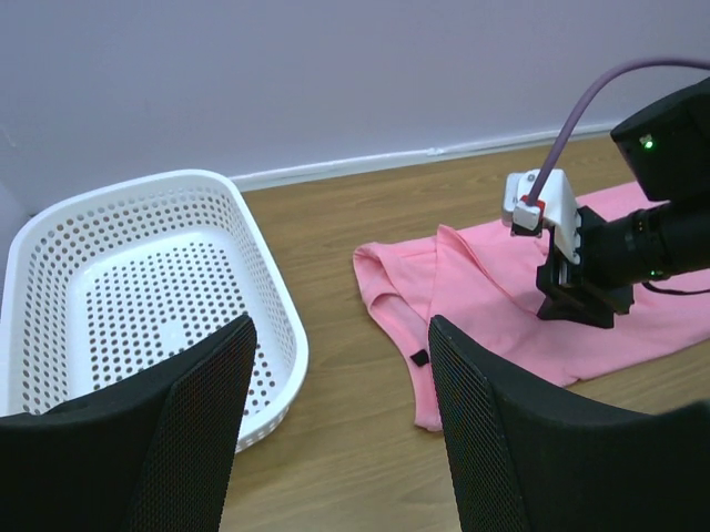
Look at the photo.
Q1. distance the small dark label at [417, 359] and the white perforated basket at [277, 297]
Round it.
A1. Approximately 16 centimetres

Q2. How much distance separates the camera from the white perforated basket at [277, 297]? Round it.
A2. Approximately 41 centimetres

Q3. Distance from the spot at [219, 341] to the spot at [517, 315]? Round it.
A3. Approximately 43 centimetres

